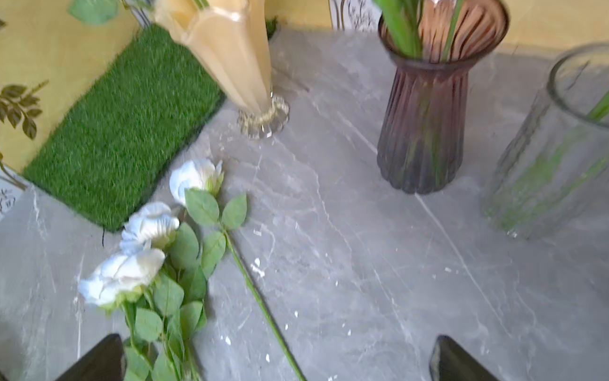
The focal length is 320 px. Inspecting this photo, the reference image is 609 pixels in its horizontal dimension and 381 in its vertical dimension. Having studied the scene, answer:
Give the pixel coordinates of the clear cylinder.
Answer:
(572, 140)

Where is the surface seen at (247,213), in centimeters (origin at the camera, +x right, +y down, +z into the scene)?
(-8.5, 3.0, 46.5)

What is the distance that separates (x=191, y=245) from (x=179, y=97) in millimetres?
291

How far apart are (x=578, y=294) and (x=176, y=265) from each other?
46.2 centimetres

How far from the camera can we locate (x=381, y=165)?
1.443ft

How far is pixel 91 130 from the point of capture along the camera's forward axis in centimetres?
59.4

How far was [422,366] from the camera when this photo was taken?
0.35 metres

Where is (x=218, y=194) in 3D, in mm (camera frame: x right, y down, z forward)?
(-137, 4, 489)

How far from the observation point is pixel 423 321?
371 millimetres

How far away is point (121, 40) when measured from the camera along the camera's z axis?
0.72 m

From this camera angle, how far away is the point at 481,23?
277 mm

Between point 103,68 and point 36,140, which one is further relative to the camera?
point 103,68

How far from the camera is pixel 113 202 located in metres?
0.50

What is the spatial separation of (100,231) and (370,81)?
503mm

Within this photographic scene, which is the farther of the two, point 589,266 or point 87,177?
point 87,177

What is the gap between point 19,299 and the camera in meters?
0.46

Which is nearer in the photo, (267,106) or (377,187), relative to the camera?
(377,187)

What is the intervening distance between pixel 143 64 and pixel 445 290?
688 mm
